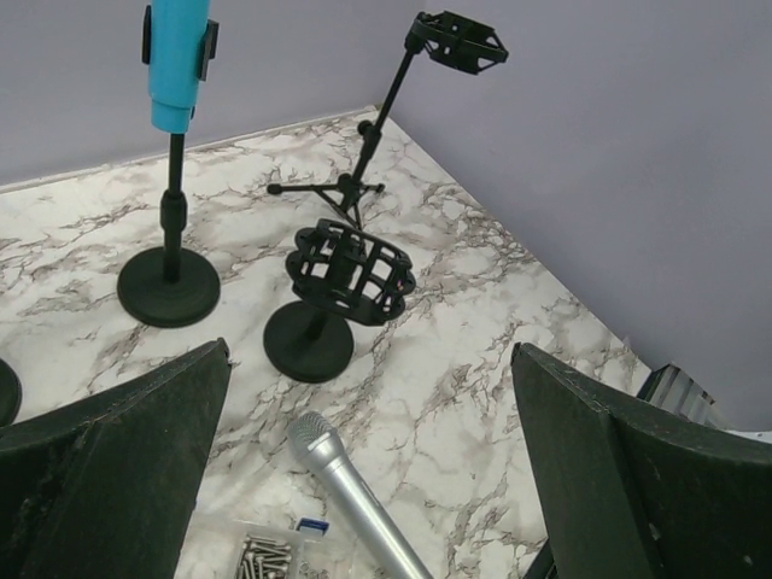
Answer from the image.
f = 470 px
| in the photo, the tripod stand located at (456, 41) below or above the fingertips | above |
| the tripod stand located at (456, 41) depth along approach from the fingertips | 0.370 m |
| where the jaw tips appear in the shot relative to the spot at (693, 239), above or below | below |
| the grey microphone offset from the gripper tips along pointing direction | 0.106 m |
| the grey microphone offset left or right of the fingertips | 0.066 m left |
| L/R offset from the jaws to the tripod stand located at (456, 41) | 0.068 m right |
